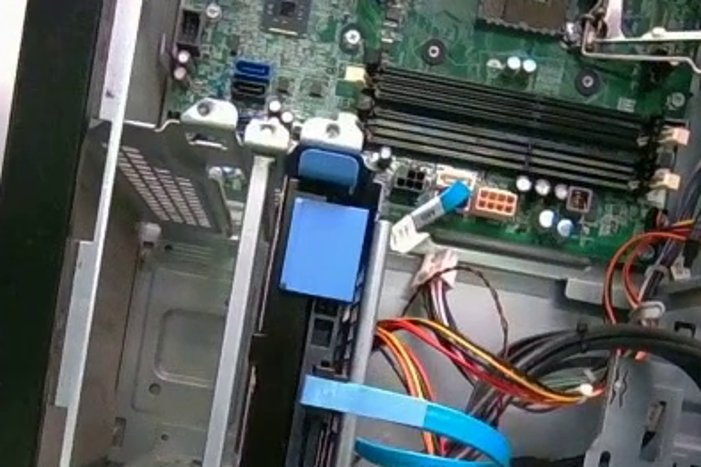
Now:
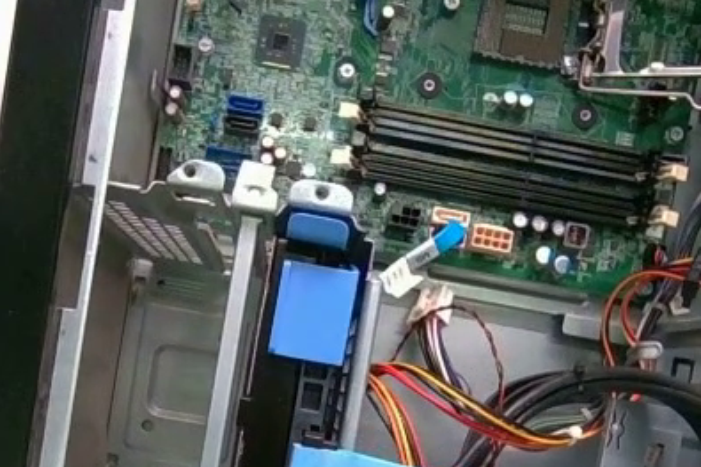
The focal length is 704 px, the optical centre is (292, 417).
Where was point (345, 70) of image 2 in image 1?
[350, 36]
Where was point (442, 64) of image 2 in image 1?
[447, 31]
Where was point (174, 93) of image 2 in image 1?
[183, 57]
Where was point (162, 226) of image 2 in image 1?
[173, 179]
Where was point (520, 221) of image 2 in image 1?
[524, 185]
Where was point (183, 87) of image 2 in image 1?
[191, 53]
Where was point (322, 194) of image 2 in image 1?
[332, 132]
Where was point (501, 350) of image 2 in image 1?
[506, 310]
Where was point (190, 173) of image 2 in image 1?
[204, 112]
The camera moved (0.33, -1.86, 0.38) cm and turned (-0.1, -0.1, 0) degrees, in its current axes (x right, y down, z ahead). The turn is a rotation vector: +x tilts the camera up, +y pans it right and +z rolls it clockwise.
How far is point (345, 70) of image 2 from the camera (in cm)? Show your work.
Match in image 1: (350, 36)
Lens distortion: small
Without the rotation = (350, 36) rotated by (0.1, 0.1, 0) degrees = (351, 34)
Disparity in y = 34 - 70 = -36 px
Pixels from centre = 34 - 417 = -383 px
Depth = (focal length * move down - pixels from centre * move ahead) / disparity = (704 * (-1.86) - (-383) * 0.38) / (-36) = (-1309.44 - (-145.54)) / (-36) = -1163.9 / (-36) = 32.3 cm
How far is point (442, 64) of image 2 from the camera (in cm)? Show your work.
Match in image 1: (447, 31)
Lens distortion: small
Without the rotation = (447, 31) rotated by (0.1, 0.1, 0) degrees = (448, 29)
Disparity in y = 29 - 64 = -35 px
Pixels from centre = 29 - 417 = -388 px
Depth = (focal length * move down - pixels from centre * move ahead) / disparity = (704 * (-1.86) - (-388) * 0.38) / (-35) = (-1309.44 - (-147.44)) / (-35) = -1162 / (-35) = 33.2 cm
